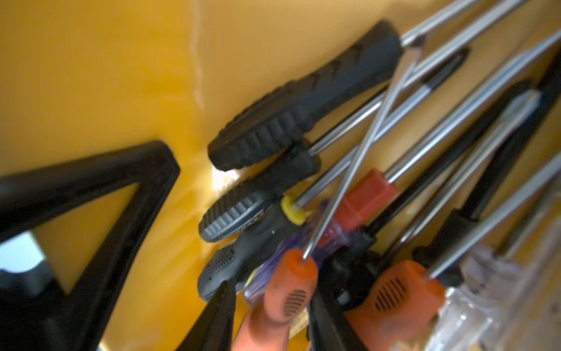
Would the tool's pointing direction hit within 4 centimetres of the black handles seen at (303, 100)? Answer yes or no. -> no
Under 4.1 centimetres from my fingertips to the orange screwdriver seen at (288, 292)? Answer yes or no. -> yes
Along the line the hand is pointing, how far ahead of the fingertips does the black handles seen at (303, 100) lie? -> 0.9 centimetres
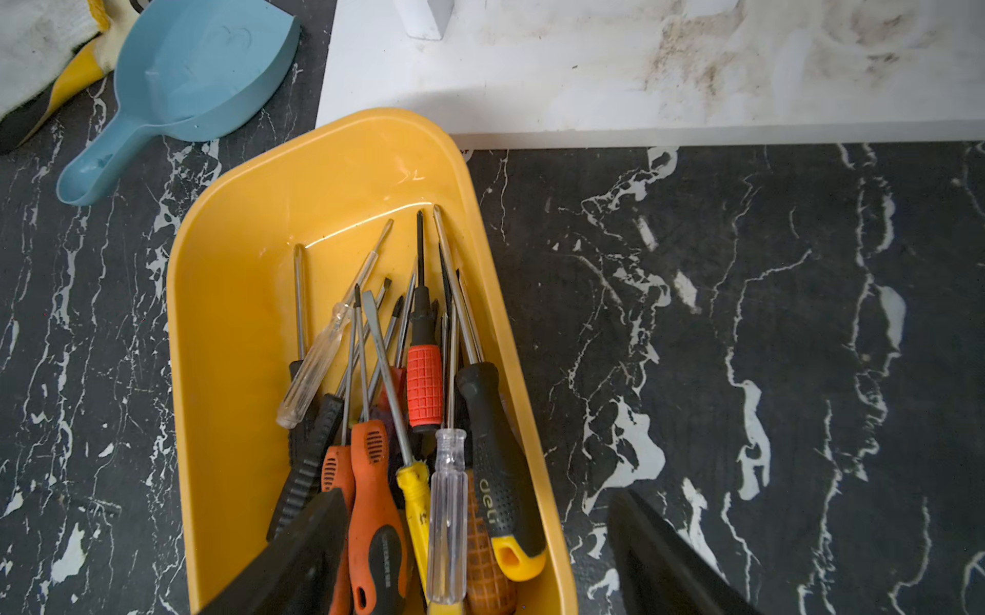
Under 8.1 centimetres from my fingertips to the storage box seen at (240, 320)? Answer yes or no. -> no
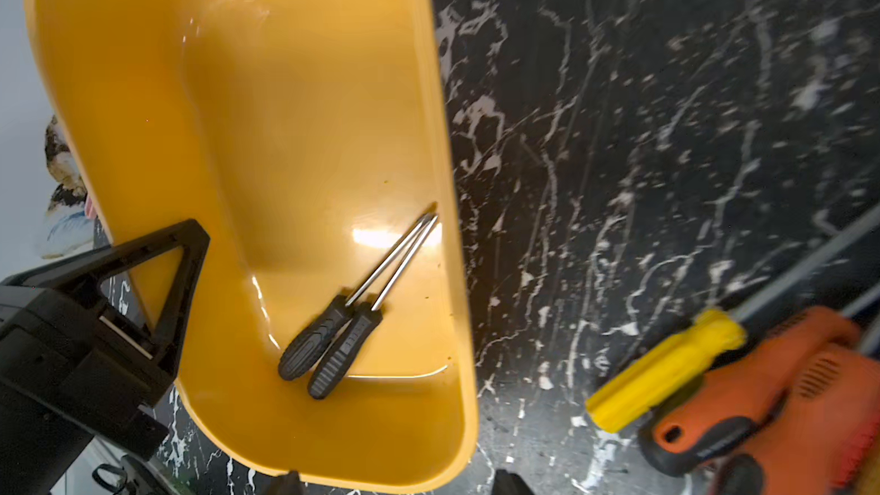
Under 13 centimetres from my fingertips to the storage box seen at (110, 84)? Answer yes or no. -> no
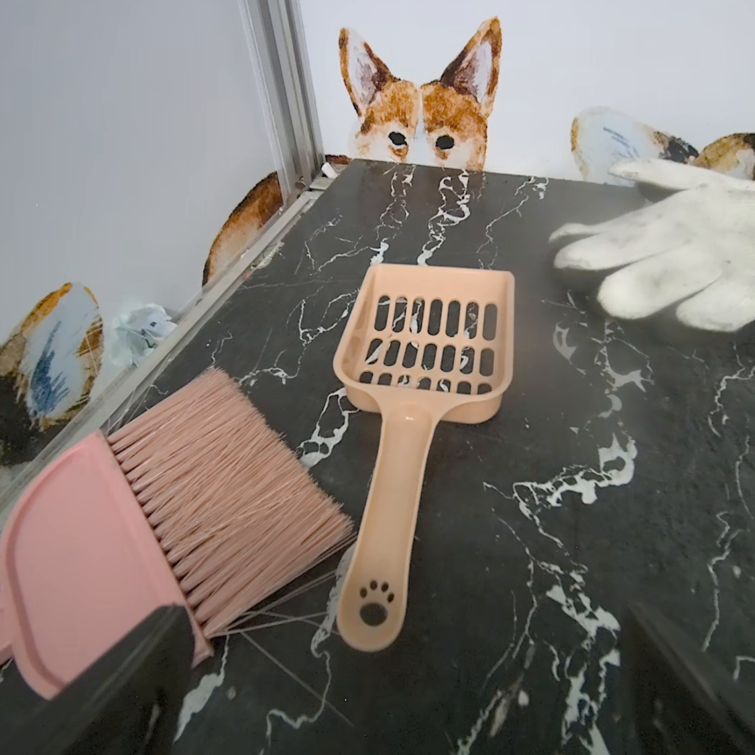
Under 5 centimetres from my fingertips to the peach slotted scoop seen at (405, 429)? Answer yes or no. -> no
